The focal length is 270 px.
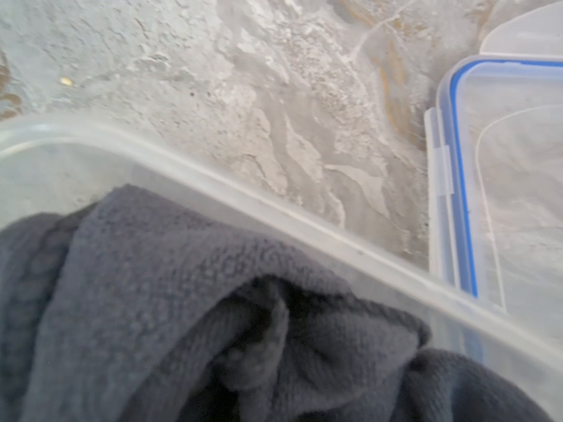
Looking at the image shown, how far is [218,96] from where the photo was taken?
12.8cm

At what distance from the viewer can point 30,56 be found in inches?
4.62

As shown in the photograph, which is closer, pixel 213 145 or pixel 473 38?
pixel 213 145

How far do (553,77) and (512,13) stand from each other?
1.57 inches

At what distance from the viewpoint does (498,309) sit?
134mm

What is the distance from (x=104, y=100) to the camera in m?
0.120

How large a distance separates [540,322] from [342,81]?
147 millimetres

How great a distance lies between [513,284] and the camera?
5.40 inches

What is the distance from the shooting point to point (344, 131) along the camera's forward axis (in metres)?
0.135

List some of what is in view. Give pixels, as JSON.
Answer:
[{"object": "dark grey cloth", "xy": [190, 311]}]

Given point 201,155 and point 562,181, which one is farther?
point 562,181

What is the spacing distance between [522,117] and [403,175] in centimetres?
7.5

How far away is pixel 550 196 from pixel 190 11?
0.668ft

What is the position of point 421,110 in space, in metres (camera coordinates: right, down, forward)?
(0.071, -0.048, 0.143)

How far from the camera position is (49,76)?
11.7cm

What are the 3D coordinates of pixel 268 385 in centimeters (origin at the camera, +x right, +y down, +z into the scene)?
(-0.3, 3.9, 6.4)

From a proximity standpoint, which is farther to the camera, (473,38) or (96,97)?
(473,38)

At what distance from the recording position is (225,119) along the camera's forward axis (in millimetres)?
127
